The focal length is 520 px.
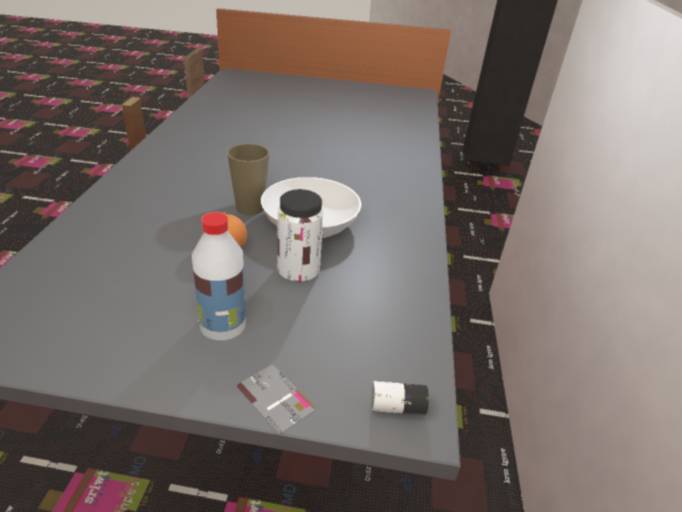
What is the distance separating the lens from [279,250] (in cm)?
75.8

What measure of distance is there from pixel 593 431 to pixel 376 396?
63.9 cm

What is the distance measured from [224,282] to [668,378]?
670mm

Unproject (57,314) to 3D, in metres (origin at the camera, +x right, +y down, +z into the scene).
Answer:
(-0.384, 0.078, 0.685)

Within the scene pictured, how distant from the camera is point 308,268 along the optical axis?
2.506 feet

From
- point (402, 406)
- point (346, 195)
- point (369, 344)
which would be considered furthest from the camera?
point (346, 195)

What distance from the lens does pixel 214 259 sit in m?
0.601

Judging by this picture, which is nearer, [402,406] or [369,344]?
[402,406]

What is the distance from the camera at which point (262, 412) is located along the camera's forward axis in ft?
1.920

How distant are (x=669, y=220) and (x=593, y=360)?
0.332m

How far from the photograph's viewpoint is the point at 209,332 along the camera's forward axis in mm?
665

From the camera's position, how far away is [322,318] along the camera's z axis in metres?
0.721

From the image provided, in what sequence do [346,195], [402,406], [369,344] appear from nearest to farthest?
[402,406] < [369,344] < [346,195]

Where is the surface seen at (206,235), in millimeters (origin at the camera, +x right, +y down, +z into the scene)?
(-158, -24, 601)

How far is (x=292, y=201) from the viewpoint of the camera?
0.721 meters

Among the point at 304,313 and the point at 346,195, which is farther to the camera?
the point at 346,195

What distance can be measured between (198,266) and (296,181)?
379 millimetres

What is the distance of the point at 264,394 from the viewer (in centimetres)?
60.6

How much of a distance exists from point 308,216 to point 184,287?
21.3 centimetres

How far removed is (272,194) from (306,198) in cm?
20.1

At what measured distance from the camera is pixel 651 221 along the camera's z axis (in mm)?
906

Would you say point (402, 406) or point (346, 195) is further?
point (346, 195)

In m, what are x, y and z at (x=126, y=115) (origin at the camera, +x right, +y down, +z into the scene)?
(-0.893, -0.582, 2.114)
